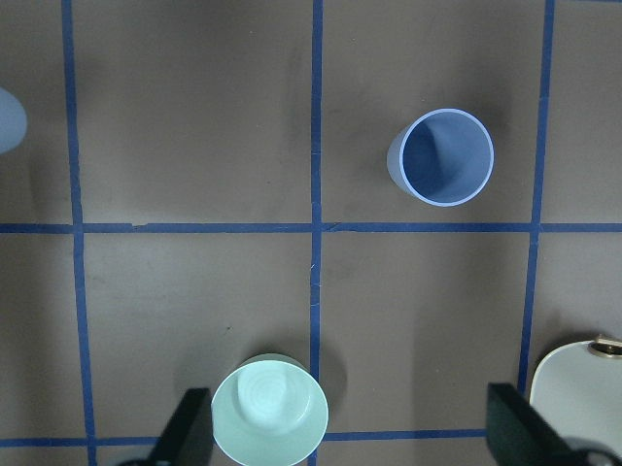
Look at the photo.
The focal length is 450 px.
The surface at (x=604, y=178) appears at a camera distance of 0.485 metres.
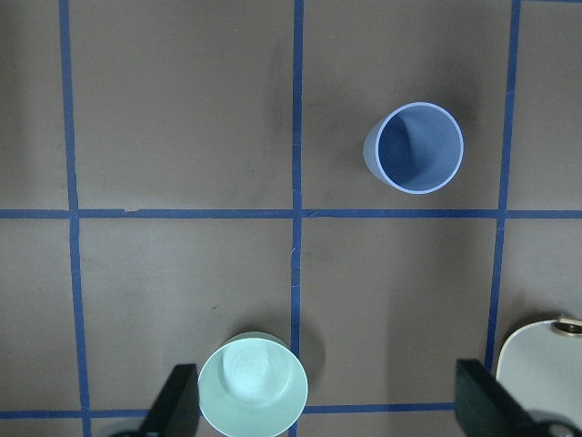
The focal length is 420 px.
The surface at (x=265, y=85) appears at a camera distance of 0.454 metres.
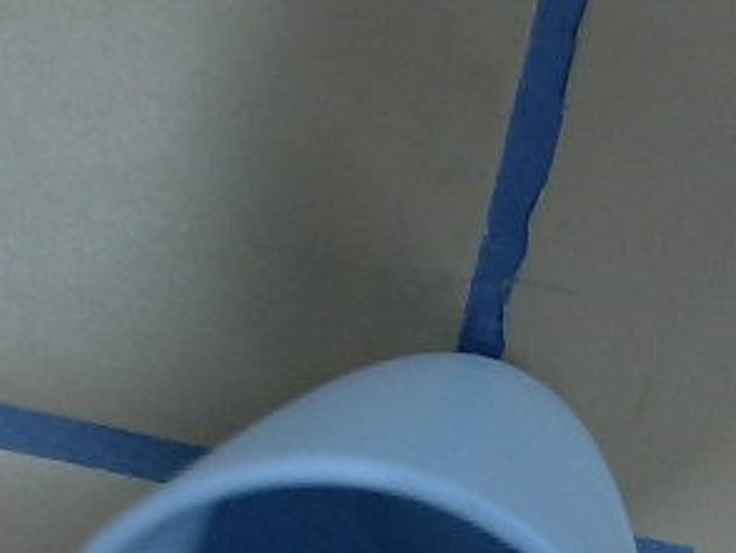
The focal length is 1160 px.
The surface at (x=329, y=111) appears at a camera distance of 0.228 metres.
